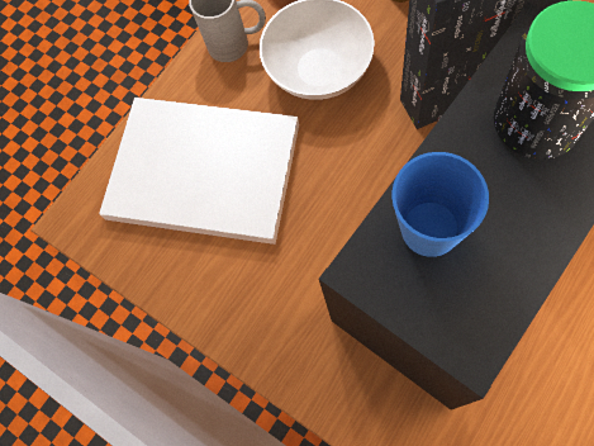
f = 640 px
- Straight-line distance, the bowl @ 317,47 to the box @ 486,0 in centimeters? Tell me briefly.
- Around 34.9 centimeters, point to point.
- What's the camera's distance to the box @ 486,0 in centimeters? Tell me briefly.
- Looks like 68.6 centimeters.
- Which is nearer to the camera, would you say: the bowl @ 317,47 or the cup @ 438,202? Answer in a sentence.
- The closer one is the cup.
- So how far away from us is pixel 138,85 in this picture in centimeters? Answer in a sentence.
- It's about 209.6 centimeters away.
